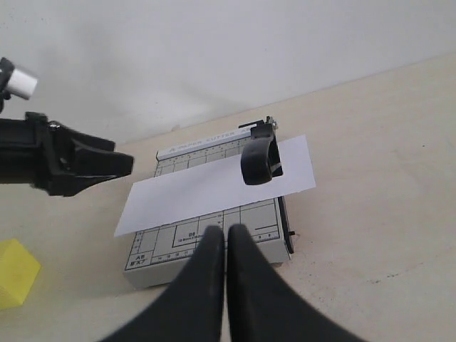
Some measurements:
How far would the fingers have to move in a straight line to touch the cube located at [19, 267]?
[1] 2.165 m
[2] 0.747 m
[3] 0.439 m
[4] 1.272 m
3

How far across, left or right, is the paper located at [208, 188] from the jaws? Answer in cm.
2.0 cm left

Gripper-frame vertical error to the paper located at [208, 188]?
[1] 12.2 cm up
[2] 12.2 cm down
2

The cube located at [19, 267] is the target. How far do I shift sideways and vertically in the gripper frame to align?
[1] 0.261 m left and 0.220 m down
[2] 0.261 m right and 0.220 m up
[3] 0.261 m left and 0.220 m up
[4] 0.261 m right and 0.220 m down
1

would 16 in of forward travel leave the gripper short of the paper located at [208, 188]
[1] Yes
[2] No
2

